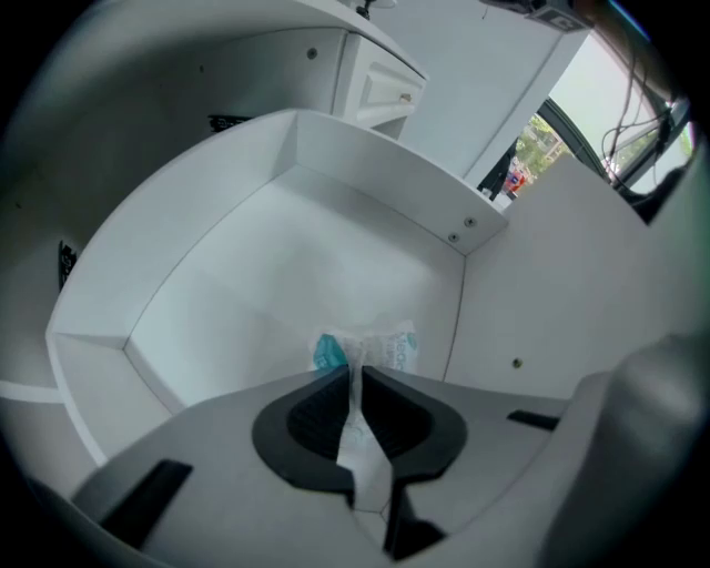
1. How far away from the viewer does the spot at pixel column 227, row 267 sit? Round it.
It's 13 cm away.
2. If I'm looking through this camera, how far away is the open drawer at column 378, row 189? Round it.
I'd say 19 cm.
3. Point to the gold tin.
I can't tell, because I don't see any gold tin.
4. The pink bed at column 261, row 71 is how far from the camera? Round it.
I can't answer that: there isn't a pink bed in the photo.
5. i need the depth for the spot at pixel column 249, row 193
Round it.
Somewhere near 16 cm.
